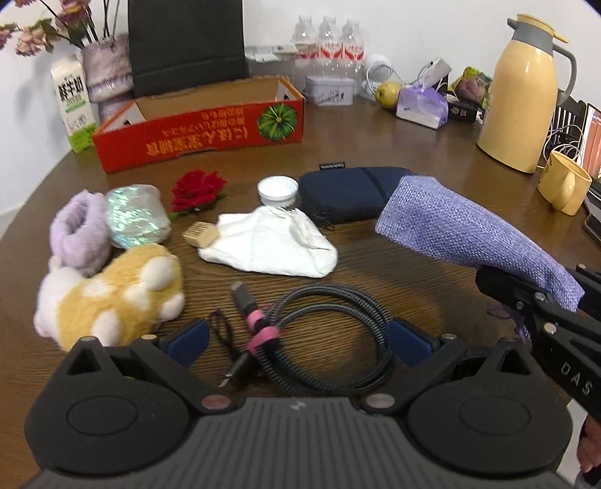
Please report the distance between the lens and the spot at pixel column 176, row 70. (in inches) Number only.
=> 18.3
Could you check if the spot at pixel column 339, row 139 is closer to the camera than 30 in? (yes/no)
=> Yes
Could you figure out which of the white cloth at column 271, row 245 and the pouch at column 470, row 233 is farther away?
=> white cloth
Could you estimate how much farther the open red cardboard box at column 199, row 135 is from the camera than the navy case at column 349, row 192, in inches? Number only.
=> 4.1
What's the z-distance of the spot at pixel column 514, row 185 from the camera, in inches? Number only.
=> 14.2
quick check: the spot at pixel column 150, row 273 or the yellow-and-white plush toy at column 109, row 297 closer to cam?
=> yellow-and-white plush toy at column 109, row 297
